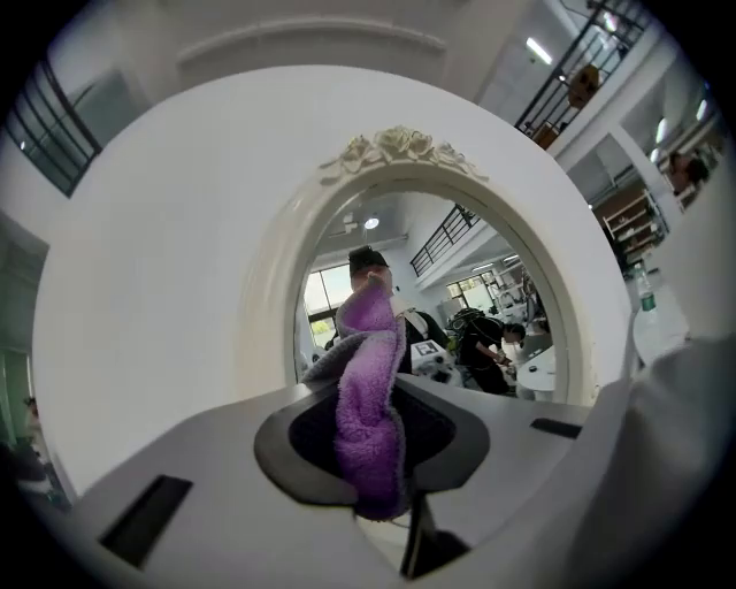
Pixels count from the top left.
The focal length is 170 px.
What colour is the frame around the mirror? The mirror's frame is a creamy white.
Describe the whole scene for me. A gripper holds a fuzzy piece of fabric in front of an ornate mirror in a large indoor space. The mirror reflects someone in a dark cap, another person bending over, and some bright windows. Upper-level railings and ceiling lights are visible around the edges of the wide, rounded view.
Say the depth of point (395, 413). 3.0 in
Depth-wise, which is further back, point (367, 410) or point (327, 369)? Point (327, 369)
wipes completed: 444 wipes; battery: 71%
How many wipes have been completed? 444 wipes have been completed.
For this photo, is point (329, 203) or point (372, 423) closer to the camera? Point (372, 423)
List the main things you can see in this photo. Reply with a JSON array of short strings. ["cloth", "gripper", "mirror with a decorated frame", "people", "bottle", "railing", "windows", "ceiling lights"]
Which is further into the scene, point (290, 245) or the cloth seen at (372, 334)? Point (290, 245)
